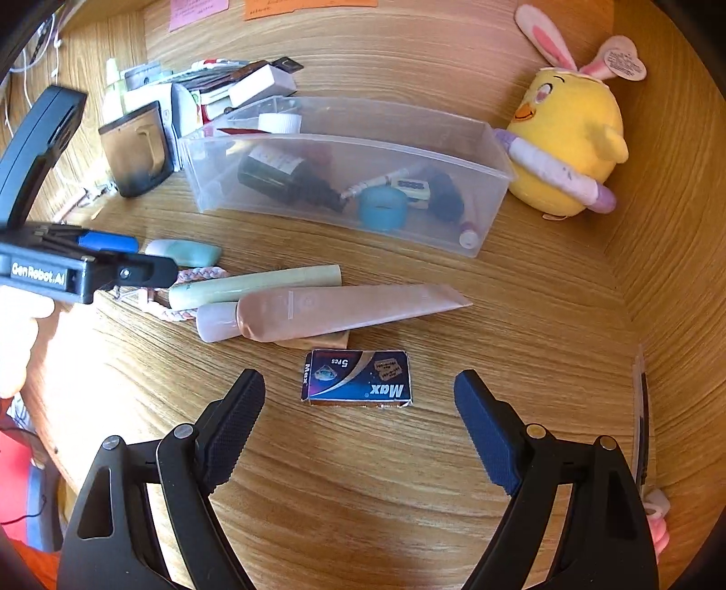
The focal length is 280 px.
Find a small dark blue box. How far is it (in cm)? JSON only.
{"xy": [356, 377], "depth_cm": 12.9}
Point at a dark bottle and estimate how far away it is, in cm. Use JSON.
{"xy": [282, 182], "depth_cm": 19.2}
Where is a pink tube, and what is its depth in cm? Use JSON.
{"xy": [331, 313], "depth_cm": 13.9}
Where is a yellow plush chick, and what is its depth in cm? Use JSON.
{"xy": [567, 141], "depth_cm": 16.3}
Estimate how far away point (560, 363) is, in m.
0.141
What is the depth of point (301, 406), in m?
0.126
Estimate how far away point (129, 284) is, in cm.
11.4
